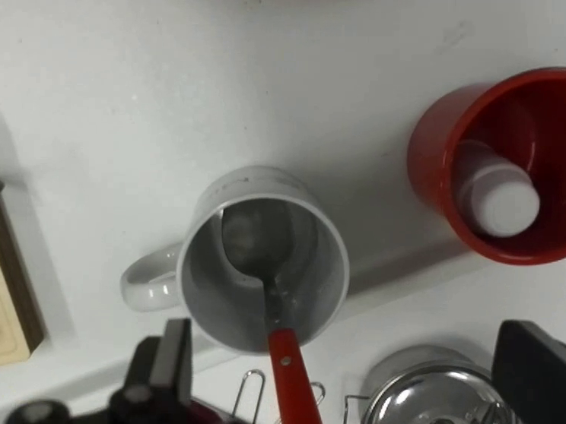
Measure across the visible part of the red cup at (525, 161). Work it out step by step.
True size: about 8.8 cm
Edge pixels: (523, 72), (528, 265)
Size in pixels = sqrt((528 - 523)^2 + (265 - 72)^2) = 193 px
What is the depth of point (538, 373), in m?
0.14
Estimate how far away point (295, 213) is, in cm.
32.5
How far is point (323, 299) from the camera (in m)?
0.27
